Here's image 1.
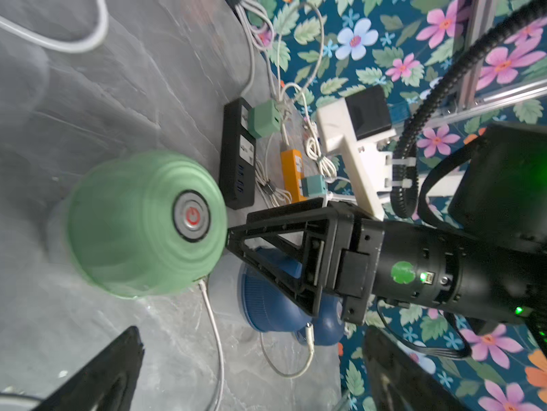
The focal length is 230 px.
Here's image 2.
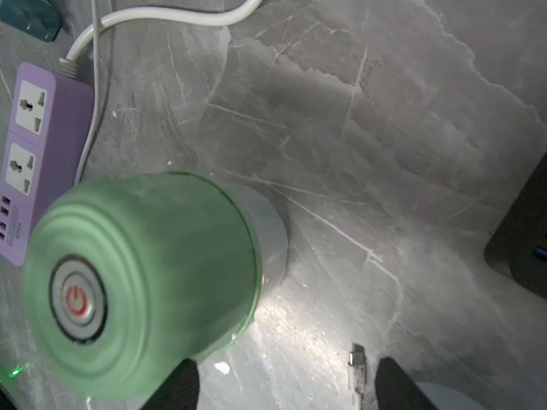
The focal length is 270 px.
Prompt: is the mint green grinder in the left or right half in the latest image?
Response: left

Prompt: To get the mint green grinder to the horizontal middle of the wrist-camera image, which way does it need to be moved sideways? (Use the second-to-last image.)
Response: right

